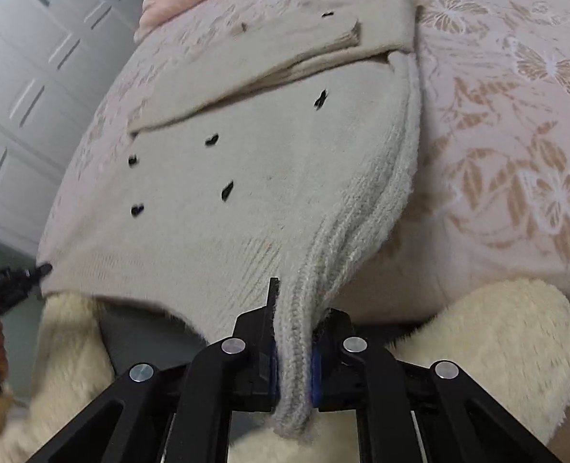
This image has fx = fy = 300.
Q: Now determine: the spot at pixel 93,157 or the spot at pixel 116,38, which is farther from the camera?
A: spot at pixel 116,38
Q: In the actual world, the spot at pixel 295,399 is how far from the spot at pixel 246,182? Report lengths in centimeters.
A: 21.9
Q: How far is the spot at pixel 300,29 beyond the spot at pixel 438,110 as seen from the camera? Report lengths in centimeters.
A: 12.0
Q: Is the spot at pixel 171,405 less than 12 cm away from where the picture was taken? Yes or no?
A: Yes.
Q: Which is farther away in this picture, the spot at pixel 246,182 or the spot at pixel 295,399?
A: spot at pixel 246,182
Q: Report the point-to-point distance between the spot at pixel 116,38 and the spot at pixel 300,29. Report lengths in centimeters.
A: 179.0
